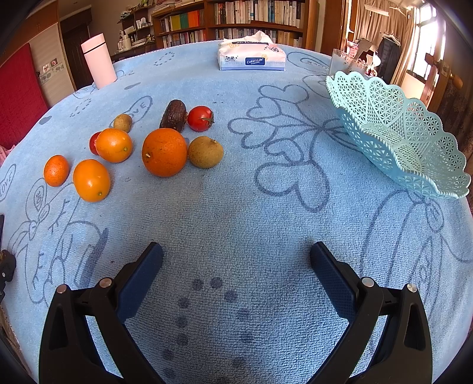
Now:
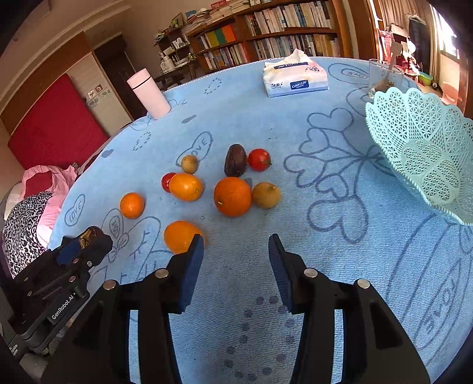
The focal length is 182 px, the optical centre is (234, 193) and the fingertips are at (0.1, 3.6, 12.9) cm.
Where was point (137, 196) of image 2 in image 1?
[62, 159]
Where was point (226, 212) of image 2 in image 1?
[155, 169]
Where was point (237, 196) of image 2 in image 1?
[169, 147]
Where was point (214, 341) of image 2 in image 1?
[144, 341]
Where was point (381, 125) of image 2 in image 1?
[340, 102]
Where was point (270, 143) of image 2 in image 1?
[215, 106]
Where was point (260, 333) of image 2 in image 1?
[203, 330]
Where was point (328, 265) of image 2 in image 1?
[286, 237]
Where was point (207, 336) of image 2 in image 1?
[134, 335]
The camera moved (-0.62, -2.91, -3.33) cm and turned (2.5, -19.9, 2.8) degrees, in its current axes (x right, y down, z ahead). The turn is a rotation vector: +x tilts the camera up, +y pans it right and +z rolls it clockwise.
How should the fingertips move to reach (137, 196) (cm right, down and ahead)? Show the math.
In image 1: (62, 159)
Lens distortion: too large to triangulate
Depth by eye ≈ 23.5 cm
Right of the camera ≈ -13.8 cm
Down from the camera ≈ 0.4 cm
From the fingertips = (right, down, depth) - fingertips = (-13.8, 0.4, 23.5) - (0.1, 3.6, 12.9) = (-13.9, -3.2, 10.6) cm
Between the fingers? no
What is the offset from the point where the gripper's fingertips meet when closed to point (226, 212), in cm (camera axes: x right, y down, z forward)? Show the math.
In image 1: (155, 169)
Lens distortion: small
Without the rotation = (155, 169) rotated by (-2.5, 19.9, -2.8) degrees = (222, 181)
Shift in y = 181 - 212 = -31 px
Pixels from centre = 181 - 193 = -12 px
Depth = (focal length · move down - pixels from centre · move ahead) / shift = (182 · (-2.91) - (-12) · (-3.33)) / (-31) = (-529.62 - 39.96) / (-31) = -569.58 / (-31) = 18.4 cm
Right of the camera = (x - centre x) · depth / focal length = (226 - 234) · 18.4 / 182 = -0.8 cm
Down from the camera = (y - centre y) · depth / focal length = (212 - 193) · 18.4 / 182 = 1.9 cm
From the fingertips = (right, down, depth) - fingertips = (-0.8, 1.9, 18.4) - (0.1, 3.6, 12.9) = (-0.9, -1.7, 5.5) cm
Between the fingers? no
